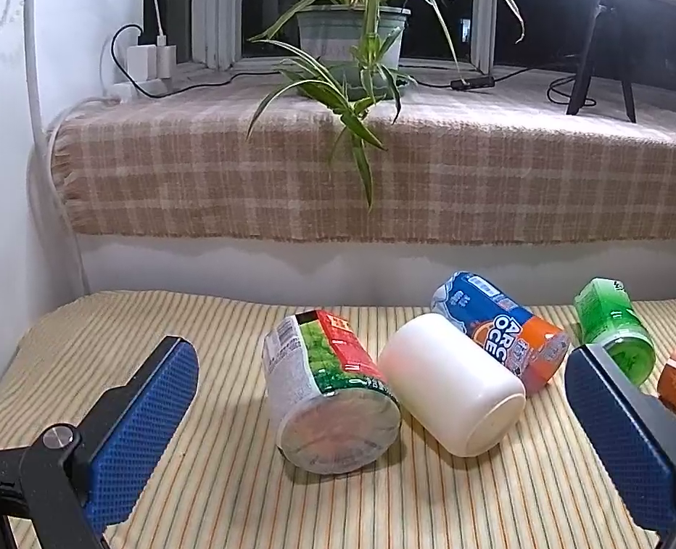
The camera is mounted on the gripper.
Estimate the real-world distance between the green cup located at (616, 328) and the red-green cup located at (329, 397). Report lengths in inches.
Answer: 9.5
How far would I have to move to get from the blue-orange cup located at (503, 332) to the tripod located at (604, 16) in a straight line, in inches?
Answer: 16.5
Tell me how far into the scene the plaid cloth located at (413, 180) sits, measured from the camera. Report lengths in inches.
Answer: 16.8
Say how far the white cup located at (448, 383) is from pixel (508, 156). Report lengths in inches.
Answer: 9.6
Compute the depth difference, the tripod located at (604, 16) minus the green cup located at (616, 328). Report lengths in inches.
Answer: 3.8
